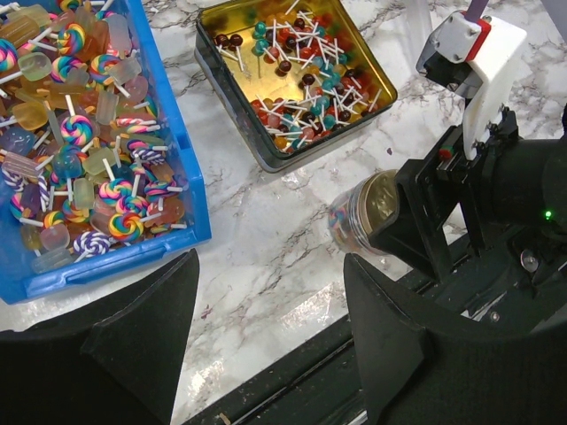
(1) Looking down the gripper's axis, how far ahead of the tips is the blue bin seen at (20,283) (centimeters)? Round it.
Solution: The blue bin seen at (20,283) is 4 cm ahead.
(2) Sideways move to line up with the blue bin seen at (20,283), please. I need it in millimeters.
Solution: That's 184 mm to the left.
